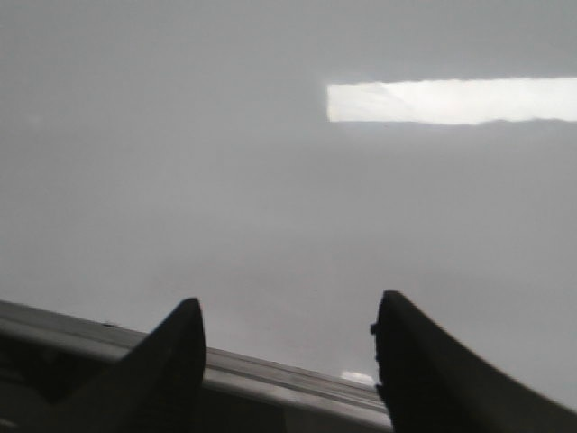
Camera-to-pixel x=396, y=337 range?
(A) 98 mm
(B) 190 mm
(A)
Is pixel x=68, y=100 farther from the camera than pixel x=261, y=345?
(A) Yes
(B) No
(A)
How much distance separates the camera from the board located at x=225, y=180?
(A) 66 mm
(B) 292 mm
(C) 139 mm
(D) 615 mm
(B)
Distance of pixel x=131, y=293 from the lens?
(A) 630 mm
(B) 292 mm
(B)
